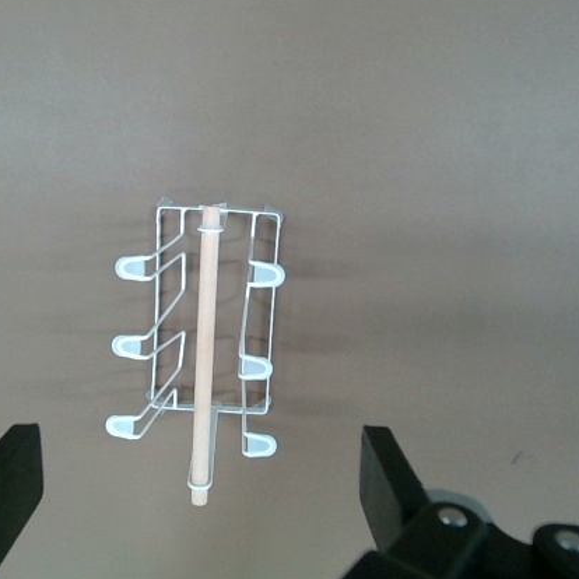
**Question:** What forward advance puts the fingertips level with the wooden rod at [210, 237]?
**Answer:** Close to 25.8 centimeters.

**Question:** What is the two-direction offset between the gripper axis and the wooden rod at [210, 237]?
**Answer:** The gripper should go 0.9 centimeters left and 5.3 centimeters up.

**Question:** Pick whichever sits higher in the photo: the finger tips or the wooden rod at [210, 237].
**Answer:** In the photo, the wooden rod at [210, 237] appears higher than the finger tips.

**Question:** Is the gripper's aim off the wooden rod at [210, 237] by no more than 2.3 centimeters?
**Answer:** No

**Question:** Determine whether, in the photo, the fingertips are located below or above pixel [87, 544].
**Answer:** The fingertips appear above pixel [87, 544] in the photo.

